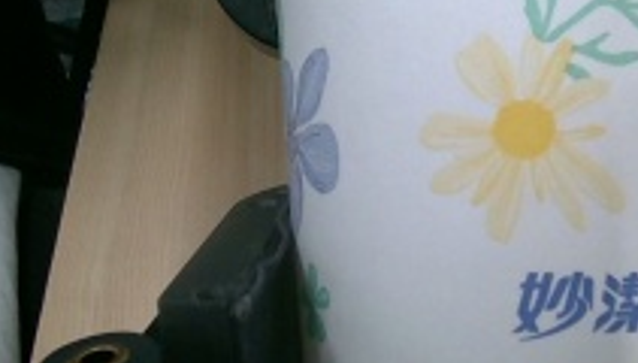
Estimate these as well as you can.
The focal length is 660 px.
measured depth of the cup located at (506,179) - 69 millimeters
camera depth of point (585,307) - 67 millimeters
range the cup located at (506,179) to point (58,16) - 413 millimeters
